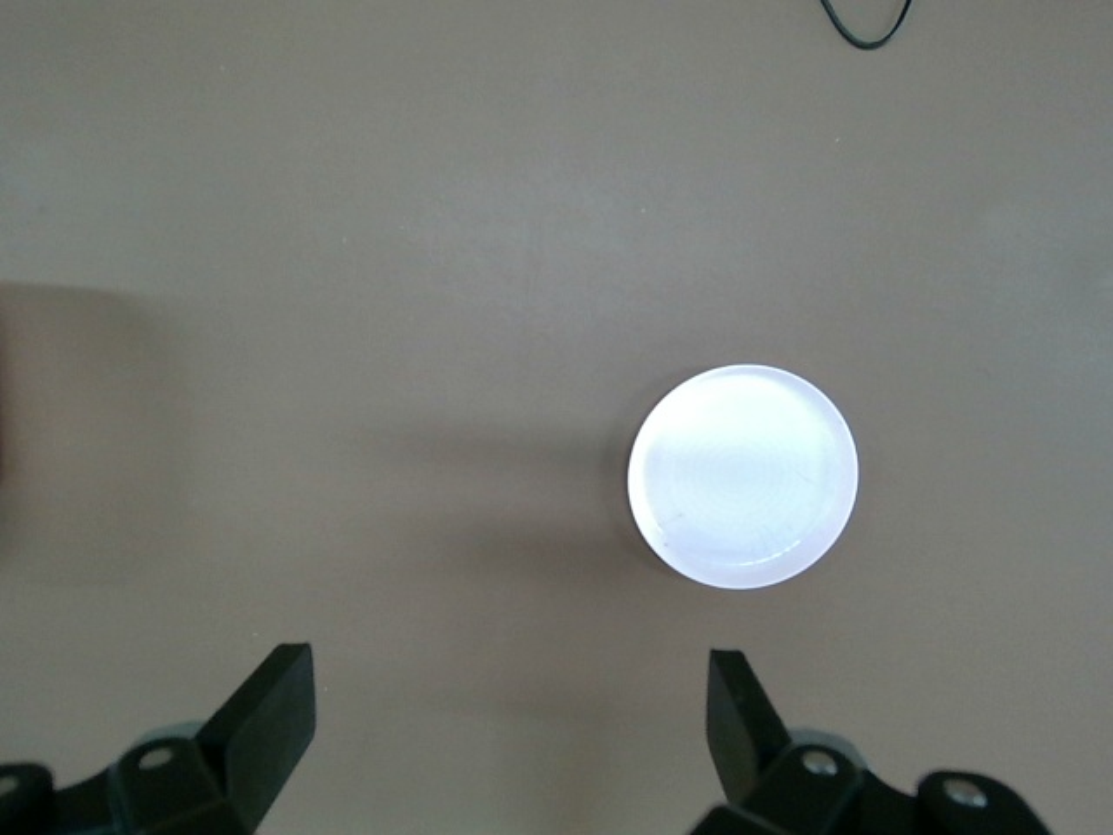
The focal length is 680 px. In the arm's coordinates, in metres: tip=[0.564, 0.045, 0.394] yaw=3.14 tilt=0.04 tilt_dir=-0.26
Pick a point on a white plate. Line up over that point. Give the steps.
White plate: pixel (743, 477)
Where the gripper would land: (559, 441)
Offset right in the picture: about 0.152 m
Offset up in the picture: about -0.032 m
Picture right, in the arm's axes = (cos(yaw), sin(yaw)) = (cos(3.14), sin(3.14)) = (-1.000, 0.002)
Picture up, in the arm's axes = (-sin(yaw), cos(yaw)) = (-0.002, -1.000)
Move = offset right * picture right + offset up * picture up = 0.152 * (-1.000, 0.002) + (-0.032) * (-0.002, -1.000) = (-0.152, 0.032) m
New position = tip + move = (0.564, 0.045) + (-0.152, 0.032) = (0.412, 0.077) m
Distance to move = sqrt((-0.152)^2 + 0.032^2) = 0.155 m
Lined up before moving (within 0.02 m)? 0.155 >= 0.02, so no
